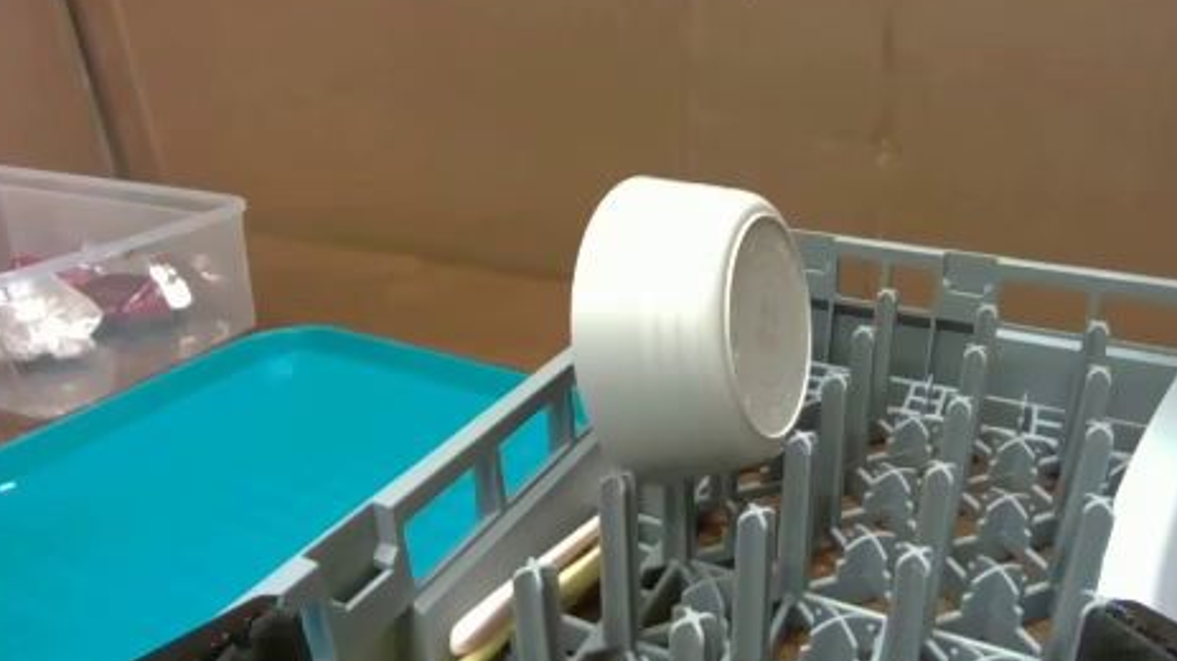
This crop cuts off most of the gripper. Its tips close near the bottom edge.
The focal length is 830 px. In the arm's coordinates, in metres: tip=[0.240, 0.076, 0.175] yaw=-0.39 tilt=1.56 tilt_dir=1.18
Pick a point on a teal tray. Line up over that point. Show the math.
Teal tray: at (74, 547)
Where the gripper would land: below the image
Offset right in the image ~ -0.294 m
Offset up in the image ~ 0.239 m
Image right, in the arm's axes = (cos(yaw), sin(yaw)) = (cos(-0.39), sin(-0.39)) = (0.925, -0.380)
Image up, in the arm's axes = (-sin(yaw), cos(yaw)) = (0.380, 0.925)
Move = offset right * image right + offset up * image up = -0.294 * (0.925, -0.380) + 0.239 * (0.380, 0.925) = (-0.181, 0.333) m
Target = tip + move = (0.240, 0.076) + (-0.181, 0.333) = (0.059, 0.409) m
Length of the move = sqrt((-0.181)**2 + 0.333**2) = 0.379 m
Lined up already (within 0.02 m)? 0.379 >= 0.02, so no
